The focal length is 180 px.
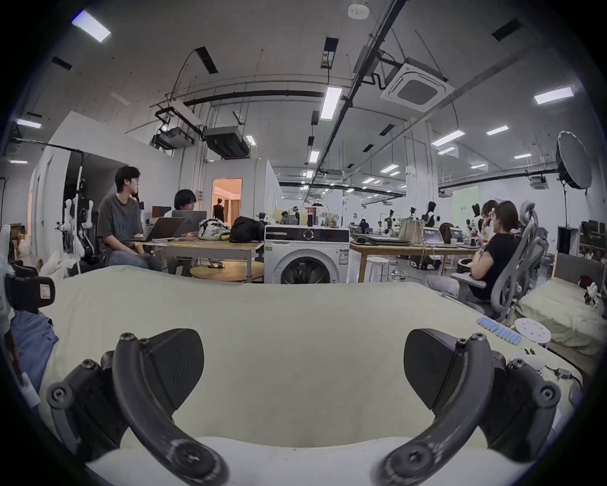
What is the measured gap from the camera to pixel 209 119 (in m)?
4.747

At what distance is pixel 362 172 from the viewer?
8213mm

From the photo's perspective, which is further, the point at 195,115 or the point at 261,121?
the point at 261,121

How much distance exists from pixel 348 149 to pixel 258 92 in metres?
6.240

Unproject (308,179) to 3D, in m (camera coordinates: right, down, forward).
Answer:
(0.239, -3.081, 8.414)

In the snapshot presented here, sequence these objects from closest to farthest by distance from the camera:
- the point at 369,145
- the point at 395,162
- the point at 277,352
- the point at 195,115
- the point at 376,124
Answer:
the point at 277,352, the point at 195,115, the point at 376,124, the point at 395,162, the point at 369,145

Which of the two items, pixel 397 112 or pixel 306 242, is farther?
pixel 397 112

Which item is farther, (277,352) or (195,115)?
(195,115)

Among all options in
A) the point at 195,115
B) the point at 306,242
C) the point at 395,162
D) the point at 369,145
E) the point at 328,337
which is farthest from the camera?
the point at 369,145

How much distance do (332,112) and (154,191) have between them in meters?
5.248

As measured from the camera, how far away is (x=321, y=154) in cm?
721.1

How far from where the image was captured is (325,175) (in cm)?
815.6

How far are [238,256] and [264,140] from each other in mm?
8173

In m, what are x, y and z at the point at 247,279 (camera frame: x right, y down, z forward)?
(-0.401, 0.263, 1.236)

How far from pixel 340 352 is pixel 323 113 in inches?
173.63

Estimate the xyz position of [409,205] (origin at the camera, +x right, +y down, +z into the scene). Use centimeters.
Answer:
(378.9, -133.8, 565.3)

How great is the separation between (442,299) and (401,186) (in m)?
8.556

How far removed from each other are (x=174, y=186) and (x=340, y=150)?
24.467 ft

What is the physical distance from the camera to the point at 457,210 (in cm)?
362.7

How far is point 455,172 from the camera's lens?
6472mm

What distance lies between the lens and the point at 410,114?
4.602 metres

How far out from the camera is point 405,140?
547.4 cm

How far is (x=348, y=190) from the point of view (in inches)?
311.18
